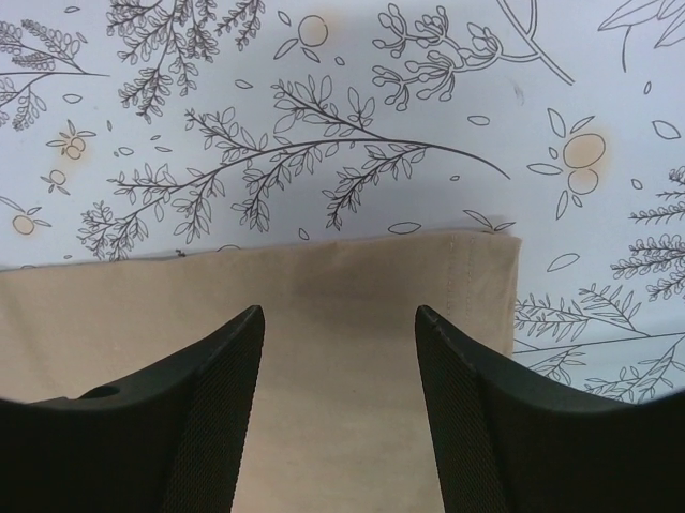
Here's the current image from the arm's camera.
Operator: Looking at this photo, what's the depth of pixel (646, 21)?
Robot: Depth: 12.0 centimetres.
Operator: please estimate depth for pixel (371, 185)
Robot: I'd estimate 14.5 centimetres.
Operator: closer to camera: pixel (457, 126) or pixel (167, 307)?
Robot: That would be pixel (457, 126).
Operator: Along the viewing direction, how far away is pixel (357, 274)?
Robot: Roughly 15.9 centimetres.
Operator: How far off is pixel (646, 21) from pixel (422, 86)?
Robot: roughly 6.5 centimetres
